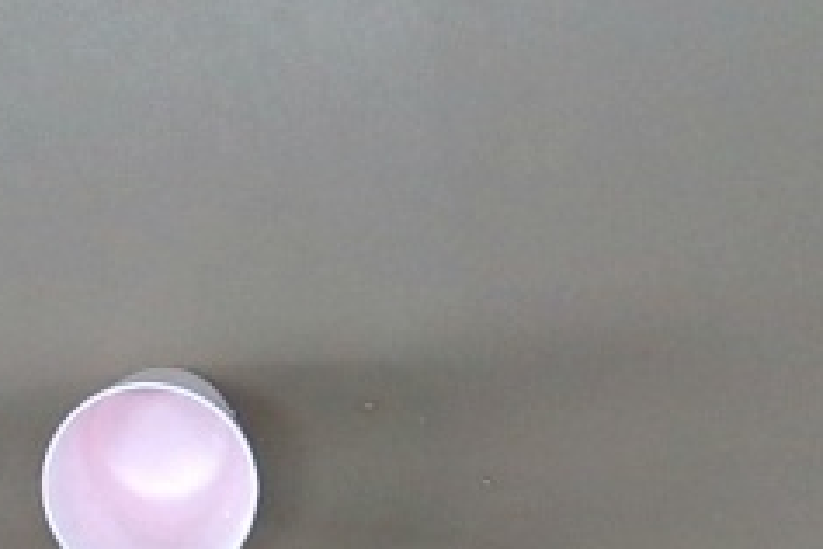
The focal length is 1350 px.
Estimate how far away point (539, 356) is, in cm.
55.3
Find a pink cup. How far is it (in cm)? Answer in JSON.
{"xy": [147, 470], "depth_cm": 54.5}
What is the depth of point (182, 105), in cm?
52.7
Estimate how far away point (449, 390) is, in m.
0.555
